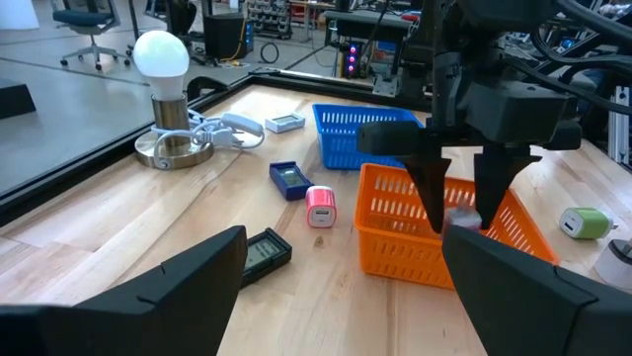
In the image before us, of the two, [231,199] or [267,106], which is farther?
[267,106]

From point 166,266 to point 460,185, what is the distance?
29.5cm

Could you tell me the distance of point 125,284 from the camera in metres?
0.066

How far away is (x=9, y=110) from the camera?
2526 millimetres

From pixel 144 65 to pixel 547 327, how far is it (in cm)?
40.8

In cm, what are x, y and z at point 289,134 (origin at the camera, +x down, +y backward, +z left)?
(-7.5, -52.2, 4.7)

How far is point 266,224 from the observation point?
0.324 metres

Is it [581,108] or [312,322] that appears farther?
[581,108]

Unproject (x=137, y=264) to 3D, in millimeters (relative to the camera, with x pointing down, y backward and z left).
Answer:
(69, -264, 150)

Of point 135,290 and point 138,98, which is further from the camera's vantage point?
point 138,98

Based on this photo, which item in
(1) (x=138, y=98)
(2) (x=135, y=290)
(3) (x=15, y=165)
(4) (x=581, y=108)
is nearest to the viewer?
(2) (x=135, y=290)

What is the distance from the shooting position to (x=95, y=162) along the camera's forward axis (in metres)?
0.374

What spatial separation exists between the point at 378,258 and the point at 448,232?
6.29 inches

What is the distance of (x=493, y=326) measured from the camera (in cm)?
8.2

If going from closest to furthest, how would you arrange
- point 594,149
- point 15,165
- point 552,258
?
point 552,258 < point 594,149 < point 15,165

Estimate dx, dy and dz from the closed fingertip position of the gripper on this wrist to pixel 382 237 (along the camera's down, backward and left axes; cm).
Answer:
(2.3, -13.1, -3.8)

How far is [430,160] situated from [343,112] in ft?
0.851

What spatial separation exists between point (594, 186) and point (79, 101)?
12.005 ft

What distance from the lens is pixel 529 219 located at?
0.889ft

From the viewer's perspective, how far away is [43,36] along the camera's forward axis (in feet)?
14.632

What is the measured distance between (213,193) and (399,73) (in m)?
0.514

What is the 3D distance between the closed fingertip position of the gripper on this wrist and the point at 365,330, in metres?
0.153

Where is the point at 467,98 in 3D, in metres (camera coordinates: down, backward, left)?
(-0.064, -0.245, -0.114)

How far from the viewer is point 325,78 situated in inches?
31.23

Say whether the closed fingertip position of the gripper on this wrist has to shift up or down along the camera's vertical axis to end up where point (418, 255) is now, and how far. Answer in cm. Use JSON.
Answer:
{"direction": "down", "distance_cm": 3.8}

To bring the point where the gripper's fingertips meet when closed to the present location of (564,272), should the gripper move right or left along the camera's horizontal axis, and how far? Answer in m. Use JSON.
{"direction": "right", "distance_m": 0.044}

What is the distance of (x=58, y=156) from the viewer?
6.833 ft
